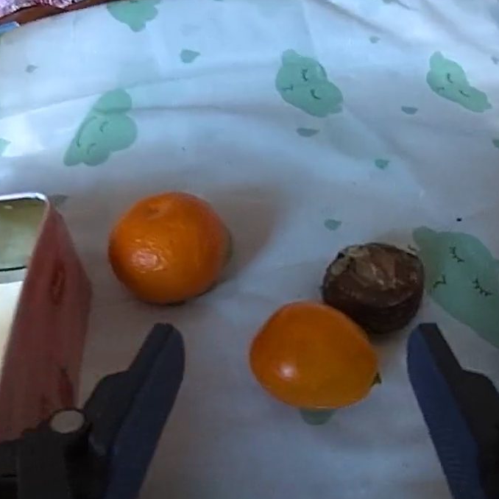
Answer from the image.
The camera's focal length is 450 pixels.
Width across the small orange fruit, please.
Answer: 3.9 cm
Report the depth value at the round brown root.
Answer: 15.9 cm
